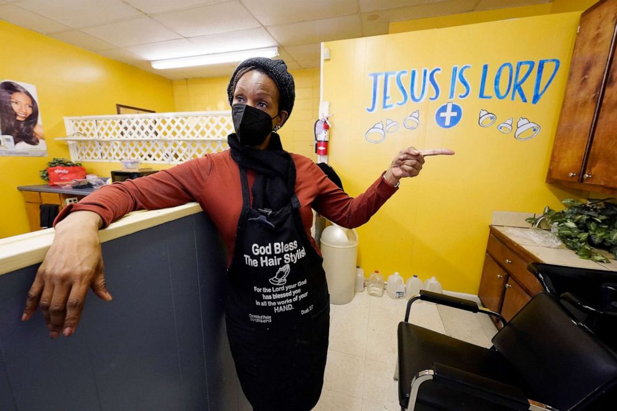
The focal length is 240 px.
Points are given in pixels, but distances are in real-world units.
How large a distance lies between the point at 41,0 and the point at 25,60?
929 millimetres

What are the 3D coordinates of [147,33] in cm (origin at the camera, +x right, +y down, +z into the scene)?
(-199, -212, 296)

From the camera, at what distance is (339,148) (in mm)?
2293

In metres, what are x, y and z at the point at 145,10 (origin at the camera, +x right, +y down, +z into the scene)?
(-1.70, -2.03, 2.49)

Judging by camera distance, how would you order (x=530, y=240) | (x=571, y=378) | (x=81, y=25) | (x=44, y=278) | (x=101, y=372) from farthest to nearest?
(x=81, y=25) → (x=530, y=240) → (x=571, y=378) → (x=101, y=372) → (x=44, y=278)

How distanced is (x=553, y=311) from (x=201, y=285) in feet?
4.39

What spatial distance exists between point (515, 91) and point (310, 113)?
2935 millimetres

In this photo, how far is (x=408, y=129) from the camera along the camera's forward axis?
209 cm

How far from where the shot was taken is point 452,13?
2.44 metres

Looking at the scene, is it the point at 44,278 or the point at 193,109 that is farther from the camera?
the point at 193,109

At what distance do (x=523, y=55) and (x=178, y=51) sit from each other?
13.3 feet

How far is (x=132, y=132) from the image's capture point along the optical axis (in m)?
3.03

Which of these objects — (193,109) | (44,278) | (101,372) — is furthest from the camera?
(193,109)

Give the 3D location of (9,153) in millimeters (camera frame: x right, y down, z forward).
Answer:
(-3392, -585, 2707)

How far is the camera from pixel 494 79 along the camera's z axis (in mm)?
1871

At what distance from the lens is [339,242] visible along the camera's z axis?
210cm

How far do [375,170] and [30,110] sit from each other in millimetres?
4063

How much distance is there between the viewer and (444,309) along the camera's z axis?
6.93ft

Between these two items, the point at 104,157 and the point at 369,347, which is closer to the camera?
the point at 369,347

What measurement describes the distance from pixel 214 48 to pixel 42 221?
296 centimetres

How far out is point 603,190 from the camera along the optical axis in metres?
1.46

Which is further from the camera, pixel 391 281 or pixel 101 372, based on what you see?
pixel 391 281

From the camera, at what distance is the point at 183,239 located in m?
0.74
